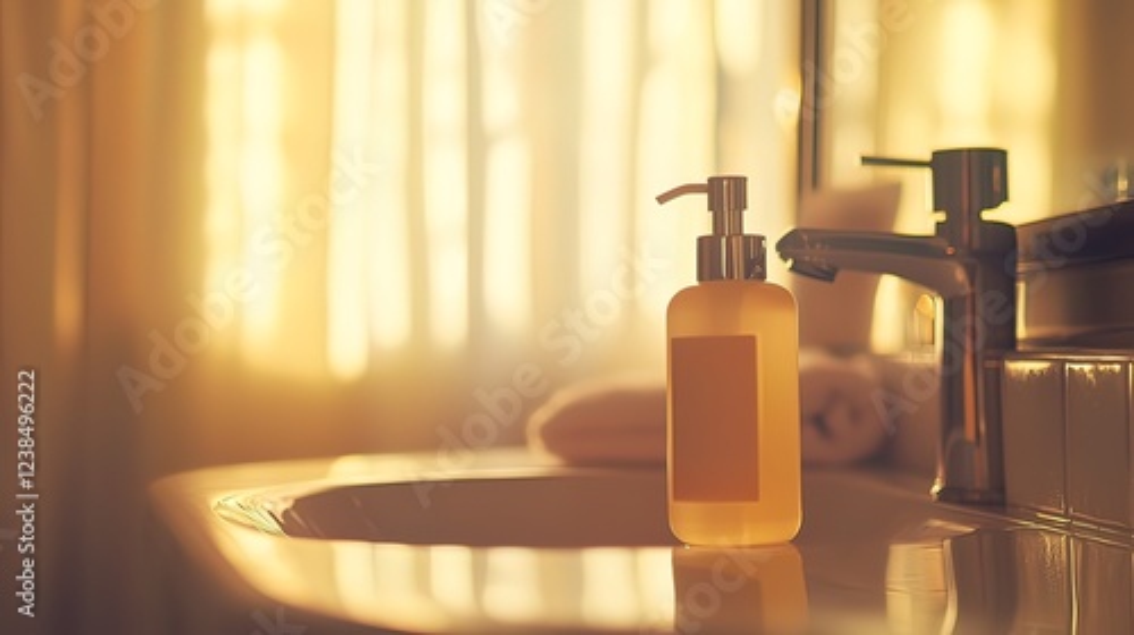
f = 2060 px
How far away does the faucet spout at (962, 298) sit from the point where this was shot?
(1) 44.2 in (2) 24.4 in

1

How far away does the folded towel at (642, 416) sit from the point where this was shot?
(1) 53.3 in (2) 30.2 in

1

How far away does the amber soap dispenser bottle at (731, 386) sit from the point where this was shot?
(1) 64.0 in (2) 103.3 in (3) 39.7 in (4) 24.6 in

3

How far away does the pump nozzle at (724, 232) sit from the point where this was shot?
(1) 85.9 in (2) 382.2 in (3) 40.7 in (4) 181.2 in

3

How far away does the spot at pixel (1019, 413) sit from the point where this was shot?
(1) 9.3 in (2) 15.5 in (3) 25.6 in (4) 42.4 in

4

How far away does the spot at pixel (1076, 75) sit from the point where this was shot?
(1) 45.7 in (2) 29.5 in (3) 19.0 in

1

